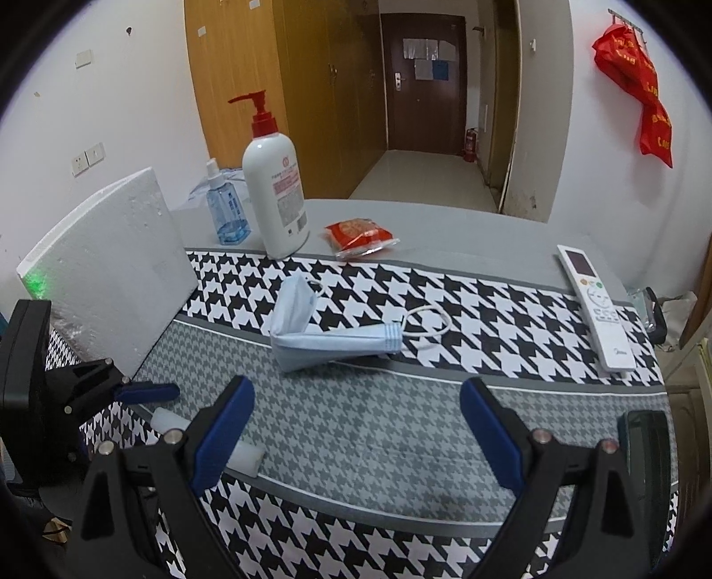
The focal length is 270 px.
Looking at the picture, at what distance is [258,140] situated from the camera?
0.767 ft

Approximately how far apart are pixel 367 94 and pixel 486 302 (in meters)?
2.832

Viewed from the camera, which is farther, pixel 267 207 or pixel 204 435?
pixel 267 207

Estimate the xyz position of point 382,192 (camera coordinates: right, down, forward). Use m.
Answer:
(0.224, -0.966, 2.249)

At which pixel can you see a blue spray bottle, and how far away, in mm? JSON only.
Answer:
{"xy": [225, 209], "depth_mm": 331}

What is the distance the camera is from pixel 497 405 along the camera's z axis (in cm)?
8.5

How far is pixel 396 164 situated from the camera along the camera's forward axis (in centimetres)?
284.6

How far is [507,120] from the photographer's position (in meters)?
1.764

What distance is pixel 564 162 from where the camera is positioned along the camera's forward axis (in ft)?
2.519

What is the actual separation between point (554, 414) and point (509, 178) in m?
1.973

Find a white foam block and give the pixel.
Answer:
(111, 276)

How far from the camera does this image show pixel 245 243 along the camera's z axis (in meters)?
0.363

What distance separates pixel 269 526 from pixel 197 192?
162.6 centimetres

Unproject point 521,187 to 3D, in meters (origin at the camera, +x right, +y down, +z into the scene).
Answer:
(1.012, -0.710, 1.342)

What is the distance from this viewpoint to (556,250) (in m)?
0.302

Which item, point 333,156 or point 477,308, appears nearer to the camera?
point 477,308

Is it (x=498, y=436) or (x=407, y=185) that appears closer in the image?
(x=498, y=436)

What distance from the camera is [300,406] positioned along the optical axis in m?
0.189

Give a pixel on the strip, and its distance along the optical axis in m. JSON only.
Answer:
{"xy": [247, 454], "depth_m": 0.152}

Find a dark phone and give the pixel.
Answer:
(645, 446)

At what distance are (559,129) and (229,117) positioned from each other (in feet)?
5.387

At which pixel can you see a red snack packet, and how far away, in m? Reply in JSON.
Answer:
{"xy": [361, 236], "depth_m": 0.294}

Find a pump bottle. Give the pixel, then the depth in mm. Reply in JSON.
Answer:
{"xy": [276, 196], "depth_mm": 268}
